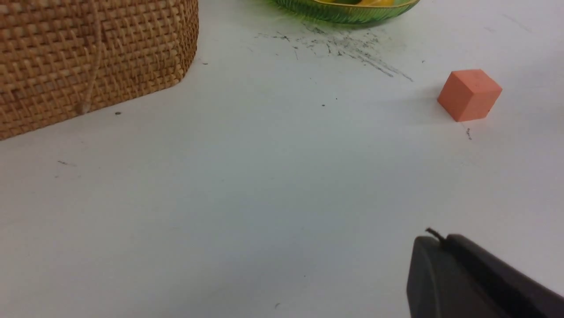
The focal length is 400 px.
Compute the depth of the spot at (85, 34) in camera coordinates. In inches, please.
About 10.8 inches.
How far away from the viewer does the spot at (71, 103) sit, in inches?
It's about 11.7 inches away.
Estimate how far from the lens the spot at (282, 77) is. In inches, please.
15.7 inches from the camera.
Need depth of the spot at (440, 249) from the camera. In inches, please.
About 4.0 inches.
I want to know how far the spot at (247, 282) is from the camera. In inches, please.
9.3 inches from the camera.
